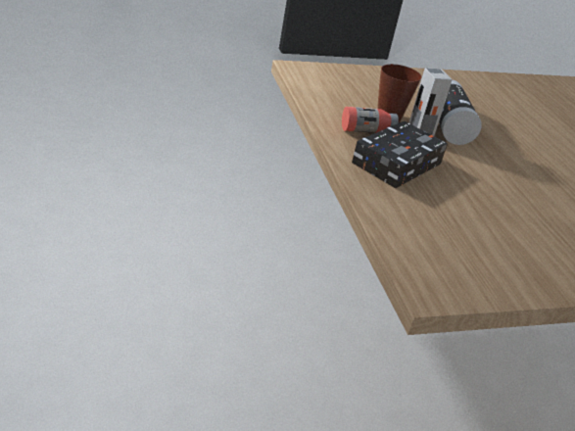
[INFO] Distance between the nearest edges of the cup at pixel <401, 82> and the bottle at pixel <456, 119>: 0.053 metres
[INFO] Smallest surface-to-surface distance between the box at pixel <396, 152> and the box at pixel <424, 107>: 0.033 metres
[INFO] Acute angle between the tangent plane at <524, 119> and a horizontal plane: 0°
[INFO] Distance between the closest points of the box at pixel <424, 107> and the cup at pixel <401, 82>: 0.008 metres
